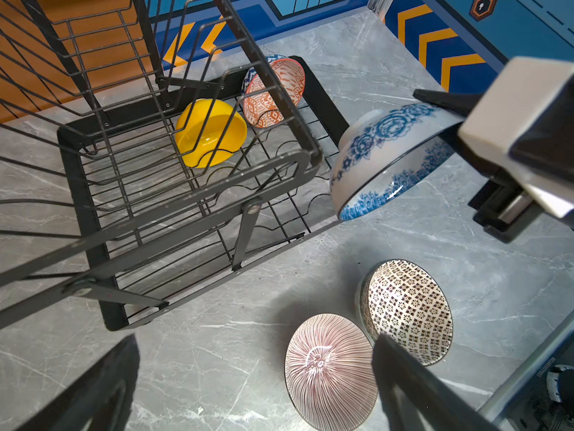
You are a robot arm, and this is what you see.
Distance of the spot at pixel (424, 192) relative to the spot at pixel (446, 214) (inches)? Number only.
2.0
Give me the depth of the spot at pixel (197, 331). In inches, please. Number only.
12.7
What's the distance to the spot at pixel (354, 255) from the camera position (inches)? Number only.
16.2
